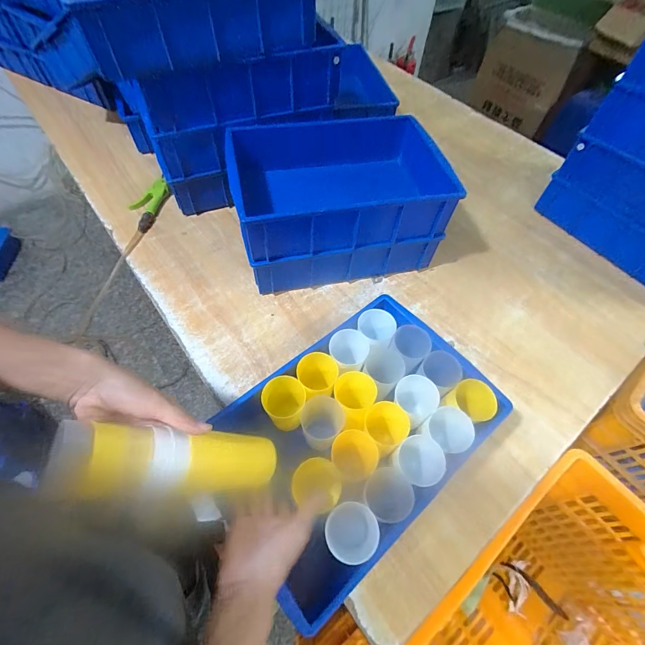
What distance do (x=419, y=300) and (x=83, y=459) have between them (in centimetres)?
62.0

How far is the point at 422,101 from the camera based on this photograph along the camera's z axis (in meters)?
1.119

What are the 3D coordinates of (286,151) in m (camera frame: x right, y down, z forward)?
(-0.075, -0.359, 0.716)

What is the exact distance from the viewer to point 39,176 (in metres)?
1.653

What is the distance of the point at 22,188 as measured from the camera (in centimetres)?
167.4

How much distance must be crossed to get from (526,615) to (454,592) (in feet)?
1.464

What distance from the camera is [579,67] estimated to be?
1.904 meters

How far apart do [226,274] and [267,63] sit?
40.9cm

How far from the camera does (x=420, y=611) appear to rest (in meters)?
0.455

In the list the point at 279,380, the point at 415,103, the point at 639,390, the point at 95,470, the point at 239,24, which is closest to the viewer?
the point at 95,470

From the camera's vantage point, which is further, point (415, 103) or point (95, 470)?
point (415, 103)

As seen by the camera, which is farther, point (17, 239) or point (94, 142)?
point (17, 239)

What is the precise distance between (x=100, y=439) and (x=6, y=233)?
176.5 cm

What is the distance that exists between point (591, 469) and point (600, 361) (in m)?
0.212

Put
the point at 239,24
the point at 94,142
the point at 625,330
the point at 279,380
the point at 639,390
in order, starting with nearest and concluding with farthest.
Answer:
1. the point at 279,380
2. the point at 239,24
3. the point at 639,390
4. the point at 625,330
5. the point at 94,142

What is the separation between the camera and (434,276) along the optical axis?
0.760 meters

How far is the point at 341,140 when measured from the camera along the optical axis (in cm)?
72.0

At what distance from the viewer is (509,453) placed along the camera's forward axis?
56.7 cm

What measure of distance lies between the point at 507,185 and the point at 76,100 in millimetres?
1261

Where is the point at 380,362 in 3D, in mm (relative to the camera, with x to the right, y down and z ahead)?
(95, 65, 557)

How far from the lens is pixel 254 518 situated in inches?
15.31

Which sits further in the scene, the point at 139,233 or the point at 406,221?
the point at 139,233

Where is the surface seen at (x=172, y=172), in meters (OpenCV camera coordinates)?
(-0.315, -0.315, 0.718)
